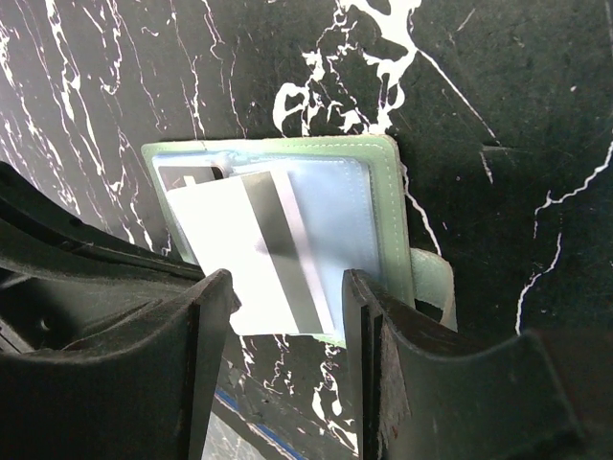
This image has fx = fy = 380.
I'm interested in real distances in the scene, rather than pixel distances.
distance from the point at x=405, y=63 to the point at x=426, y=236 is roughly 5.5 centimeters
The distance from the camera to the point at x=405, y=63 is 10.6 centimeters.
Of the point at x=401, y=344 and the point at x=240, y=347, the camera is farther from the point at x=240, y=347.
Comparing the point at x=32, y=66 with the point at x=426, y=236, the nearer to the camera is the point at x=426, y=236.
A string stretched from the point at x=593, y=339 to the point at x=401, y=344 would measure 4.3 centimeters.
